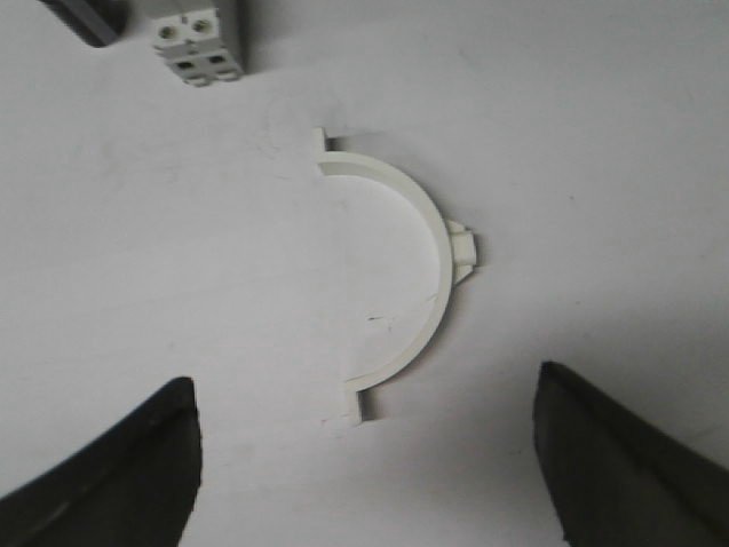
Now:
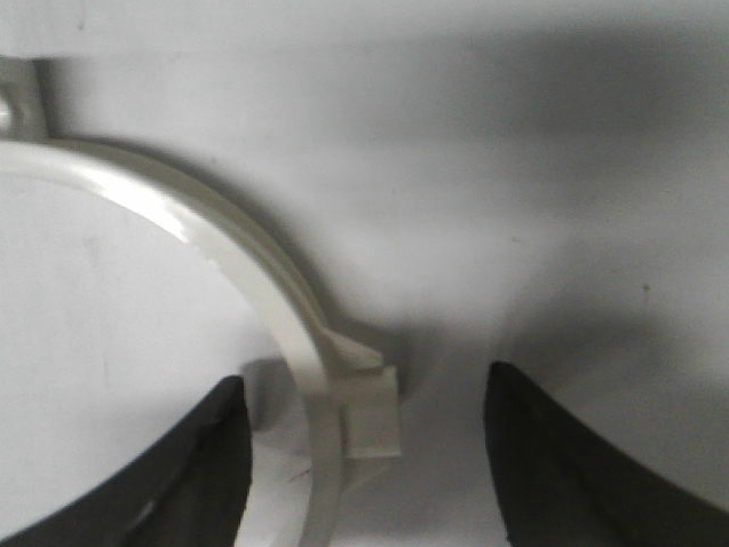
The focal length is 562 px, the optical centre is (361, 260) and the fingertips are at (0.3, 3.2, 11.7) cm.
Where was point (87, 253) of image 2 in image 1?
[342, 207]
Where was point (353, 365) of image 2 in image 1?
[455, 230]
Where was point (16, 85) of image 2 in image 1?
[326, 139]
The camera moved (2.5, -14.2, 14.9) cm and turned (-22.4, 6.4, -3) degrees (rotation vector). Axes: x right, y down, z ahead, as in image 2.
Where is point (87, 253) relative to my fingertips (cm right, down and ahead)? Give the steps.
Same point in image 1: (342, 207)
Lens distortion: small
Without the rotation = (342, 207) rotated by (22.4, -6.4, 3) degrees = (281, -41)
Disparity in y = -41 - 253 = -294 px
Pixels from centre = -41 - 260 = -301 px
Depth = (focal length × move down - pixels from centre × move ahead) / disparity = (562 × (-14.2) - (-301) × 14.9) / (-294) = (-7980.4 - (-4484.9)) / (-294) = -3495.5 / (-294) = 11.9 cm
Right of the camera = (x - centre x) × depth / focal length = (87 - 361) × 11.9 / 562 = -5.8 cm
Down from the camera = (y - centre y) × depth / focal length = (253 - 260) × 11.9 / 562 = -0.1 cm
Offset = (right, down, depth) - fingertips = (-5.8, -0.1, 11.9) - (0.3, 3.2, 11.7) = (-6.1, -3.3, 0.2) cm
Would closing now pinch that exact spot? no
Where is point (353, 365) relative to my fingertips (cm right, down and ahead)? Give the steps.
Same point in image 1: (455, 230)
Lens distortion: small
Without the rotation = (455, 230) rotated by (22.4, -6.4, 3) degrees = (405, -2)
Disparity in y = -2 - 365 = -367 px
Pixels from centre = -2 - 260 = -262 px
Depth = (focal length × move down - pixels from centre × move ahead) / disparity = (562 × (-14.2) - (-262) × 14.9) / (-367) = (-7980.4 - (-3903.8)) / (-367) = -4076.6 / (-367) = 11.1 cm
Right of the camera = (x - centre x) × depth / focal length = (353 - 361) × 11.1 / 562 = -0.2 cm
Down from the camera = (y - centre y) × depth / focal length = (365 - 260) × 11.1 / 562 = 2.1 cm
Offset = (right, down, depth) - fingertips = (-0.2, 2.1, 11.1) - (0.3, 3.2, 11.7) = (-0.5, -1.1, -0.6) cm
Would closing now pinch that exact spot? maybe
